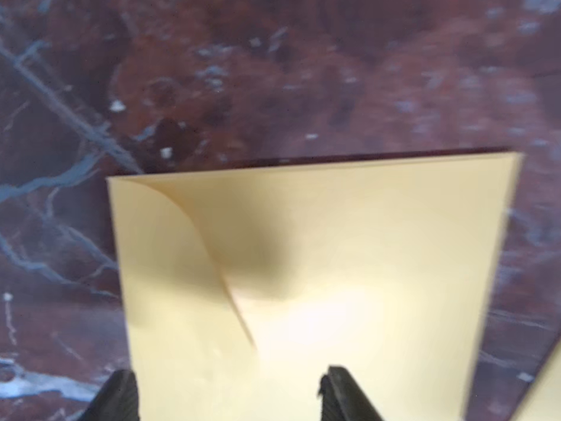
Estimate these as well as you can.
Measured from the camera, pixel (x=320, y=323) is 13 cm away.
Between pixel (x=446, y=371) and pixel (x=67, y=120), the object deeper in the scene is pixel (x=446, y=371).
In terms of distance to the camera, between pixel (x=25, y=228) and pixel (x=59, y=417) the larger belongs to pixel (x=59, y=417).
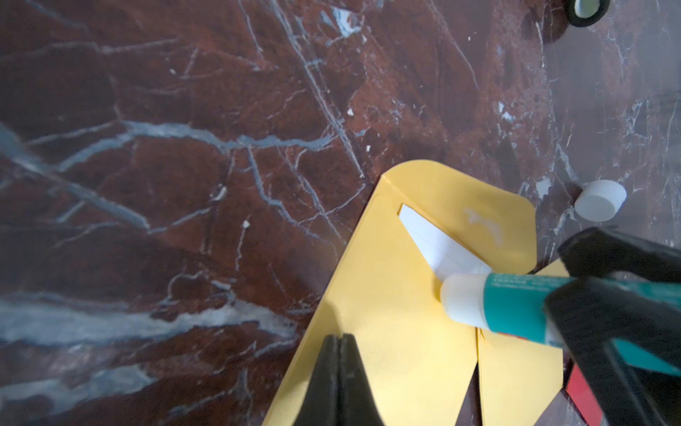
Measured from the camera, pixel (x=288, y=170) is 9 cm away.
Between pixel (x=313, y=49) and pixel (x=126, y=62), the object deeper in the scene is pixel (x=313, y=49).
In terms of distance to the camera, between pixel (x=397, y=45) and pixel (x=555, y=319) the larger belongs to pixel (x=397, y=45).
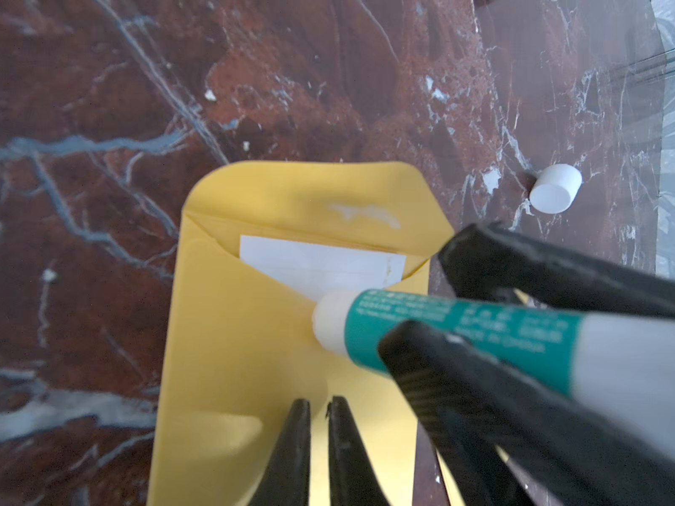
Measured from the camera, pixel (x=190, y=257) is 8 cm away.
In terms of distance to the camera, between pixel (x=475, y=250) and pixel (x=298, y=148) the larger belongs to pixel (x=298, y=148).
